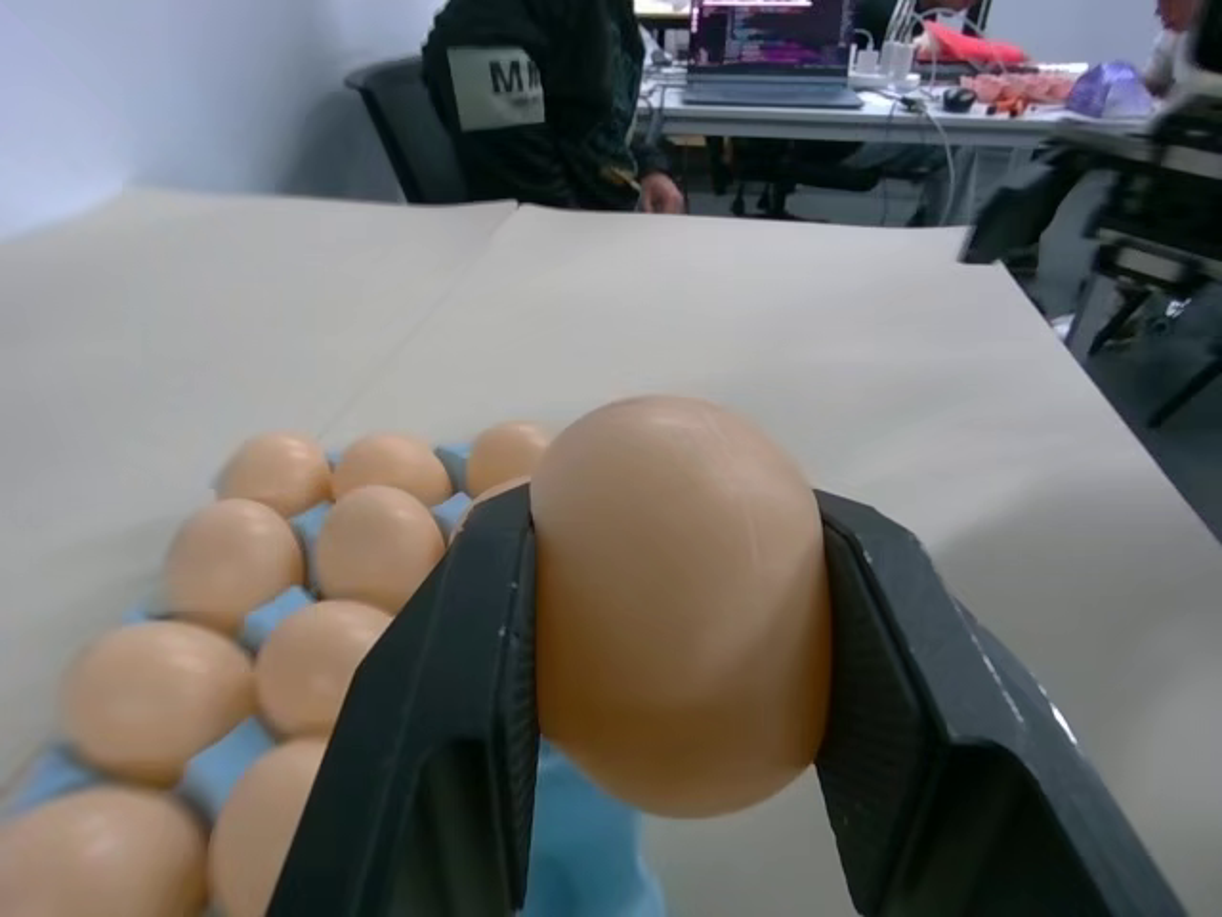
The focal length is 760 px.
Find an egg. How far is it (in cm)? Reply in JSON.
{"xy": [684, 616], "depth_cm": 7.6}
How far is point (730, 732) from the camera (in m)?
0.076
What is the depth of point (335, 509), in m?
0.241
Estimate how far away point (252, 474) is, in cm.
26.7
